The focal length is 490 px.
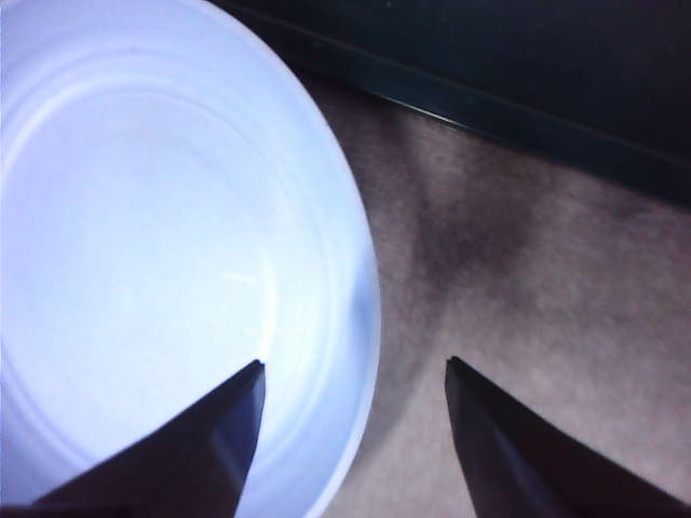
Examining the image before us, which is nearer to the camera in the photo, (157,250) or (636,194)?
(636,194)

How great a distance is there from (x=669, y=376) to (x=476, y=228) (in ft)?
0.212

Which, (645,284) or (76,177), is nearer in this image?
(645,284)

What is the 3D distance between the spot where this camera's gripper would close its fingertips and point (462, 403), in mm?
29

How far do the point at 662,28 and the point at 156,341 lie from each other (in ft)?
0.605

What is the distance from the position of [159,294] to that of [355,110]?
3.79 inches

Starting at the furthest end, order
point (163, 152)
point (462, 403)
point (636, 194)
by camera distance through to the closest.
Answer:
point (163, 152) > point (636, 194) > point (462, 403)

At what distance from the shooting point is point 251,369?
11.3cm

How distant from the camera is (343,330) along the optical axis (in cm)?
15.4

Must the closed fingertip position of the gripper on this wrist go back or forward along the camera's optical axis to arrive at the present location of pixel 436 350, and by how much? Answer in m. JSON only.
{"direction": "forward", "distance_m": 0.027}

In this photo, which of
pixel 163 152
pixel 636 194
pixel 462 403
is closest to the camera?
pixel 462 403

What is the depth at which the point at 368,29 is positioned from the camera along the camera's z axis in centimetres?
14.5

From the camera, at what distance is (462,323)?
0.481 ft

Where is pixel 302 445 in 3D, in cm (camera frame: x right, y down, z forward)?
(-1.7, 6.1, 15.7)

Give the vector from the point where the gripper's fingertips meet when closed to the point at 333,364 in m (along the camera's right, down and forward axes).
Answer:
(-0.008, 0.005, 0.033)

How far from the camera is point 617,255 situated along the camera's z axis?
0.434 feet

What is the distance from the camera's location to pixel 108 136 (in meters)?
0.177

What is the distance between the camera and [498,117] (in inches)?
5.37

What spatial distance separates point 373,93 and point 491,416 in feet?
0.322

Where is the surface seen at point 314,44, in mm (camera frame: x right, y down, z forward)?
(-12, -65, 148)

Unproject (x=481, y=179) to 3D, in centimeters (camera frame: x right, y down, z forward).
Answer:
(3.7, -2.3, 14.1)

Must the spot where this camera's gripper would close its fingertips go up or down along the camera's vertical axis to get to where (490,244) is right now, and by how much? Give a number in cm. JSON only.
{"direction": "up", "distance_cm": 3.3}

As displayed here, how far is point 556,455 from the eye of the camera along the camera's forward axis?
76 millimetres

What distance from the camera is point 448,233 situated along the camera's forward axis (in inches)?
5.73

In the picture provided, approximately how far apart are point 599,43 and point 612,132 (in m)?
0.023

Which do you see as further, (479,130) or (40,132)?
(40,132)

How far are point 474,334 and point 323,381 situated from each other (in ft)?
0.166
